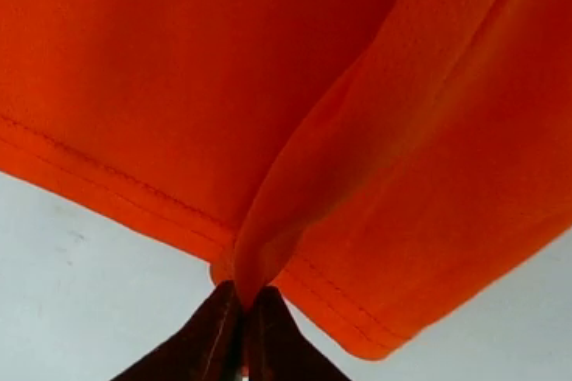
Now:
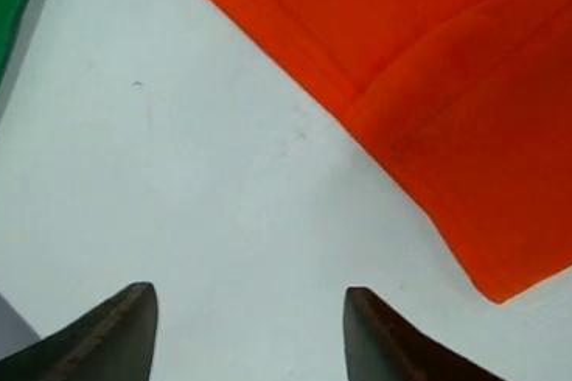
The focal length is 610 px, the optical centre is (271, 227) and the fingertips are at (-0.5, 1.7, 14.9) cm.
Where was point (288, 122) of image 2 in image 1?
[55, 227]
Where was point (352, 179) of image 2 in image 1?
[157, 267]
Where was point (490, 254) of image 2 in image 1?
[356, 317]
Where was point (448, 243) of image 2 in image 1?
[303, 310]
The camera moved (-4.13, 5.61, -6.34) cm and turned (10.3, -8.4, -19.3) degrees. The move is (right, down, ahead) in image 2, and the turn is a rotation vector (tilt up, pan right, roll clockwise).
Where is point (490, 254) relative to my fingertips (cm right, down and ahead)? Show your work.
Match in image 1: (356, 317)
Lens distortion: small
With the camera's turn undone = (356, 317) rotated by (-10.3, 8.4, 19.3) degrees = (398, 477)
Parallax in y = 477 - 254 = 223 px
Pixels from centre = 477 - 227 = 250 px
Depth = (focal length * move down - pixels from centre * move ahead) / parallax = (610 * 5.61 - 250 * (-6.34)) / 223 = (3422.1 - (-1585)) / 223 = 5007.1 / 223 = 22.5 cm
Right of the camera = (x - centre x) * depth / focal length = (490 - 271) * 22.5 / 610 = 8.1 cm
Down from the camera = (y - centre y) * depth / focal length = (254 - 227) * 22.5 / 610 = 1.0 cm
From the fingertips = (right, down, depth) - fingertips = (8.1, 1.0, 22.5) - (-0.5, 1.7, 14.9) = (8.6, -0.7, 7.6) cm
Between the fingers? no
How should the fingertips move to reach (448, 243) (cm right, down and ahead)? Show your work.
Match in image 1: (303, 310)
Lens distortion: small
With the camera's turn undone = (303, 310) rotated by (-10.3, 8.4, 19.3) degrees = (346, 448)
Parallax in y = 448 - 243 = 205 px
Pixels from centre = 448 - 227 = 221 px
Depth = (focal length * move down - pixels from centre * move ahead) / parallax = (610 * 5.61 - 221 * (-6.34)) / 205 = (3422.1 - (-1401.14)) / 205 = 4823.24 / 205 = 23.5 cm
Right of the camera = (x - centre x) * depth / focal length = (448 - 271) * 23.5 / 610 = 6.8 cm
Down from the camera = (y - centre y) * depth / focal length = (243 - 227) * 23.5 / 610 = 0.6 cm
From the fingertips = (right, down, depth) - fingertips = (6.8, 0.6, 23.5) - (-0.5, 1.7, 14.9) = (7.3, -1.1, 8.6) cm
Between the fingers? no
